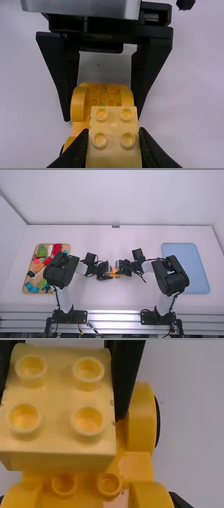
am i right that the spot at pixel (19, 406) is further from camera than the dark wheel near (158, 423)
Yes or no? -> no
Find the distance between the dark wheel near (158, 423) and the pale yellow plastic block near (59, 396). Give it in cm. Digits only. -> 5.3
quick q: the pale yellow plastic block near (59, 396) under 3 centimeters from the cam? Yes or no? -> no
Is the spot at pixel (3, 426) more than 4 centimeters from where the picture was taken? Yes or no? -> yes
Let me know the depth of the spot at pixel (18, 361). Give it in cm. Digits only. -> 6.7
Need to know if the spot at pixel (132, 367) is further from the camera than the spot at pixel (191, 408). Yes or no? -> no
distance camera the spot at pixel (218, 484)
Give it in cm. Digits only. -> 11.6
Could you estimate how far the spot at pixel (56, 355) is from the camera in cm? Digits only. -> 7.3
